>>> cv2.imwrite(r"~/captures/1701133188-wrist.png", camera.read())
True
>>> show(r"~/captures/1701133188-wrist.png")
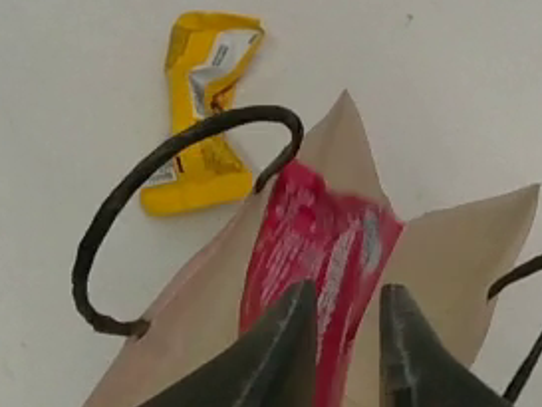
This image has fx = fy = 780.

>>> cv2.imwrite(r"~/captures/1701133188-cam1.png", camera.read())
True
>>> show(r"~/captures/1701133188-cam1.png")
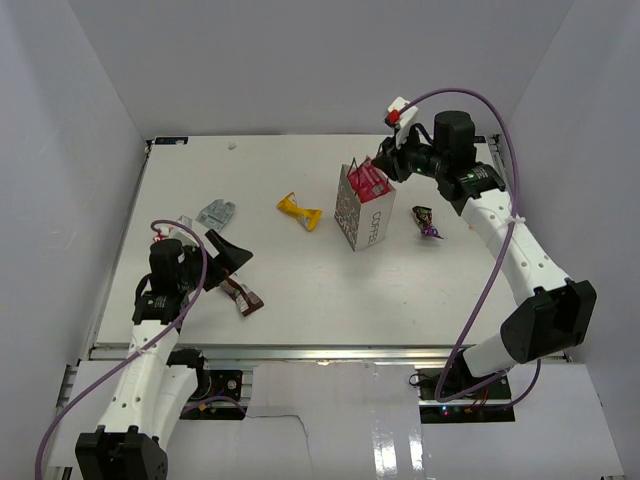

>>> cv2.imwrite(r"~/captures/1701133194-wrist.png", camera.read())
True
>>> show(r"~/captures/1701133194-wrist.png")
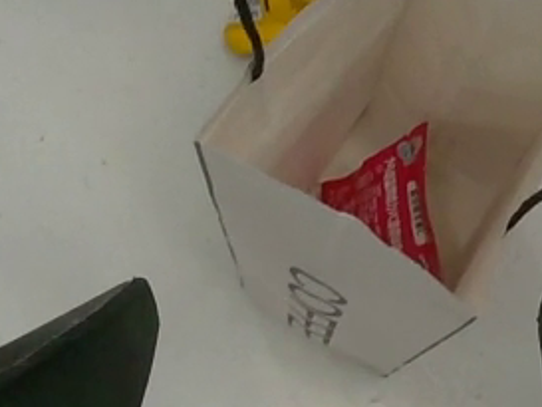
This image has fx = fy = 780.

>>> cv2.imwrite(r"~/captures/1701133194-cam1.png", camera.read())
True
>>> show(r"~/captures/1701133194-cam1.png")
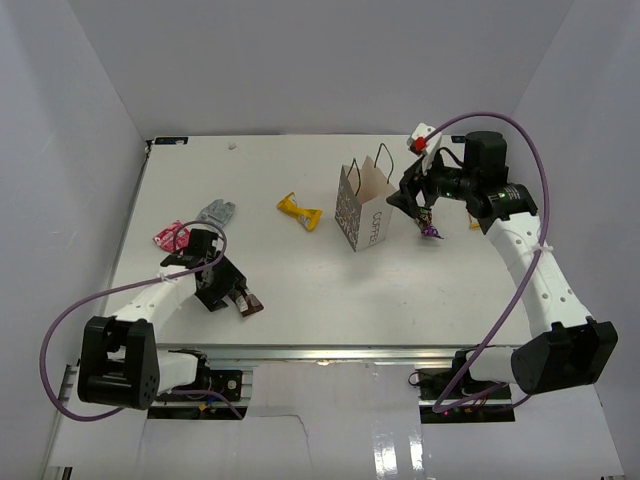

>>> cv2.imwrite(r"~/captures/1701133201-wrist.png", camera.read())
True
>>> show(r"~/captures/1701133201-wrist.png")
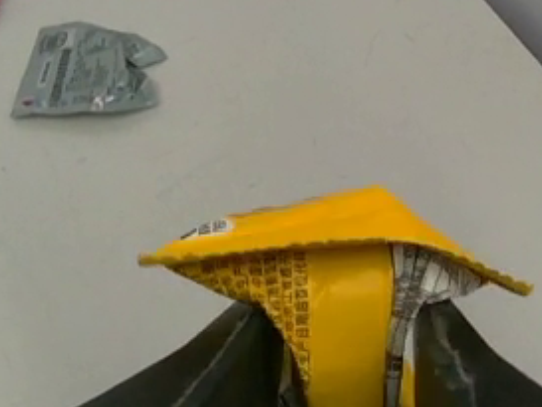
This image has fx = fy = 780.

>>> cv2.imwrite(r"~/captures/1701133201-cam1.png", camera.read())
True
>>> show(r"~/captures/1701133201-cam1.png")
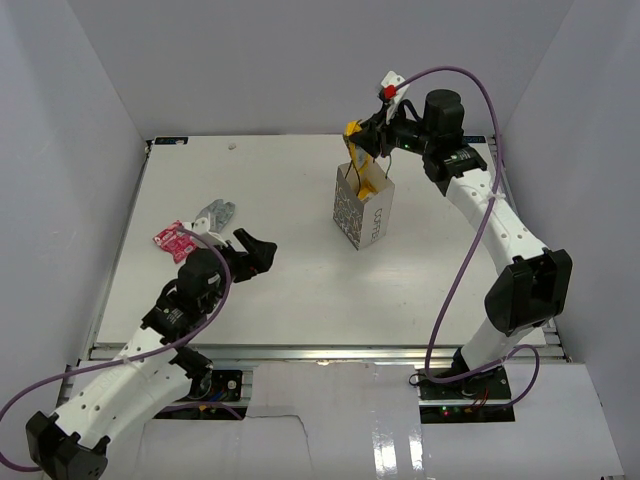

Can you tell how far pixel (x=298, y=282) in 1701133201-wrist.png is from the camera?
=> 12.4 cm
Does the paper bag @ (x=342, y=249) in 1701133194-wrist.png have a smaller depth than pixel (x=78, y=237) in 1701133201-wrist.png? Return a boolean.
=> True
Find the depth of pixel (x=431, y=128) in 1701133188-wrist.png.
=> 48.5 cm
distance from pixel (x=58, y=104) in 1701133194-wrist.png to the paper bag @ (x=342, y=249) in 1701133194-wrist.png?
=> 27.2 cm
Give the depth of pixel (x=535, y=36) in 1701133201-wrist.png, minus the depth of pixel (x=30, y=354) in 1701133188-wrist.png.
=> 18.0 cm
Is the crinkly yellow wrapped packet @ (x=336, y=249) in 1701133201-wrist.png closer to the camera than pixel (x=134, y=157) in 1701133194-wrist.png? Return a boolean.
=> True
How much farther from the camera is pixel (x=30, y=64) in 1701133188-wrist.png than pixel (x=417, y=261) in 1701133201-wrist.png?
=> 37.6 cm
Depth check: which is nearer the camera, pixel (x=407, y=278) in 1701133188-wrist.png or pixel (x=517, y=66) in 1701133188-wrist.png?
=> Pixel (x=407, y=278) in 1701133188-wrist.png
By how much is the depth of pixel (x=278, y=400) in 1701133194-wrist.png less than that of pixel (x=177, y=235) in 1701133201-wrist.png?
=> 12.1 cm
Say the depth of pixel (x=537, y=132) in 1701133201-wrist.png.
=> 57.8 cm
